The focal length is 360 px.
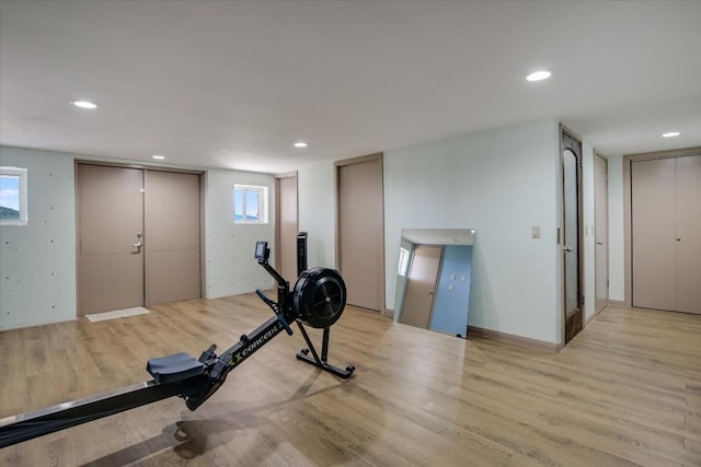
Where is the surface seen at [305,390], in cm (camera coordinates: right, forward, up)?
(-35, 277, -120)

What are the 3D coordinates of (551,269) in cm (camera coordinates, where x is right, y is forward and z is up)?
(194, 350, -35)

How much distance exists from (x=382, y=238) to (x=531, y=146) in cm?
220

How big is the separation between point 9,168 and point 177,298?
2.78 m

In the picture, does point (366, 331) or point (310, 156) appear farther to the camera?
point (310, 156)

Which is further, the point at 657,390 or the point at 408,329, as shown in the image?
the point at 408,329

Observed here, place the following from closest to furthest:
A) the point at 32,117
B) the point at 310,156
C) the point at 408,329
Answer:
the point at 32,117
the point at 408,329
the point at 310,156

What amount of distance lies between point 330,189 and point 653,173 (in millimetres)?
4680

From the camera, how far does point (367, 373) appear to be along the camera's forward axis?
3068mm

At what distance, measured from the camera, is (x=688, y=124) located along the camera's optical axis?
366 cm

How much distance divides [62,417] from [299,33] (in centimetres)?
227

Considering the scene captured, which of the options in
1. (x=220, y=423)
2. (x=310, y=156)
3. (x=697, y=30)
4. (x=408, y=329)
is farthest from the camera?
(x=310, y=156)

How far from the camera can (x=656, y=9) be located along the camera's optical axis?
167 centimetres

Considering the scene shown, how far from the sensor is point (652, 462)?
1.91 meters

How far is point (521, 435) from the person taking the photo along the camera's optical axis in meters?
2.16

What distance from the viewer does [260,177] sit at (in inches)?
270

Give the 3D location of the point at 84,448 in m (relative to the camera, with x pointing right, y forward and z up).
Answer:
(-1.54, 2.10, -1.25)

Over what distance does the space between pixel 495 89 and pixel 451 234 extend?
76.2 inches

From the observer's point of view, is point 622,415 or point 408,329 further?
point 408,329

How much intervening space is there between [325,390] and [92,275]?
432 cm

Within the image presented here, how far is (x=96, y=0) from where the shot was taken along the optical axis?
1.57m

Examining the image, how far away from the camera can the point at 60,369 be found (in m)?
3.24

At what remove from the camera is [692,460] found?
1.92 m
